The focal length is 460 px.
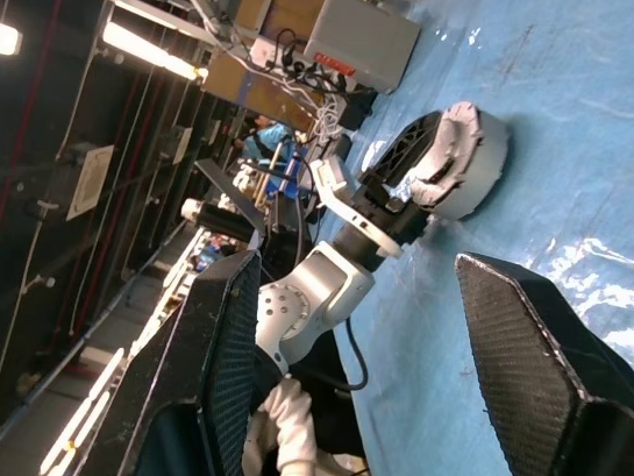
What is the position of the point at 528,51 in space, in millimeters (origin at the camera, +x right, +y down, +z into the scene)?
(184, -162, 396)

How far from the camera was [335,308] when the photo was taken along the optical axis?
398mm

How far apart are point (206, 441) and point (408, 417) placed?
308 mm

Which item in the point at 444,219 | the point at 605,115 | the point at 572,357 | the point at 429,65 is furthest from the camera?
the point at 429,65

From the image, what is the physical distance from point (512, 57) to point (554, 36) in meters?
0.056

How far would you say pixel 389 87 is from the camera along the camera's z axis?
0.856m

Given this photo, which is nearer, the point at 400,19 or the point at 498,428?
the point at 498,428

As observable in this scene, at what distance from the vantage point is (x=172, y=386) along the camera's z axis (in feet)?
0.204

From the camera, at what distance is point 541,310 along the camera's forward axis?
7.3 centimetres

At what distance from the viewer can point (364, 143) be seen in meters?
0.907

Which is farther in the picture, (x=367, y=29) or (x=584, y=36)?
(x=367, y=29)

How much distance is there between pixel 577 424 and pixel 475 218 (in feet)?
1.066

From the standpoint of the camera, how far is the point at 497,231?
0.333 metres

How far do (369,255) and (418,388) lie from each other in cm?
11.5

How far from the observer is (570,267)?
25.0 cm

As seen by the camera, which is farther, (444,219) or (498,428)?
(444,219)

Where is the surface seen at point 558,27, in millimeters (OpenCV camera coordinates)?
(193, -168, 363)

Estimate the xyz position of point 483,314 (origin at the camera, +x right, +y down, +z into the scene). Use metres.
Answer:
(0.033, 0.015, 0.093)

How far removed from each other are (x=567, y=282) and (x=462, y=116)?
16.6 centimetres

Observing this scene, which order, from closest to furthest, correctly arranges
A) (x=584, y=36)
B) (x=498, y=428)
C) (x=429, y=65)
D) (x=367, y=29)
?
(x=498, y=428)
(x=584, y=36)
(x=429, y=65)
(x=367, y=29)

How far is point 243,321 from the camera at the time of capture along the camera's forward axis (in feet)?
0.264

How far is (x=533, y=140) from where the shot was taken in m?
0.335

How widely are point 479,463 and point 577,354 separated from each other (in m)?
0.221
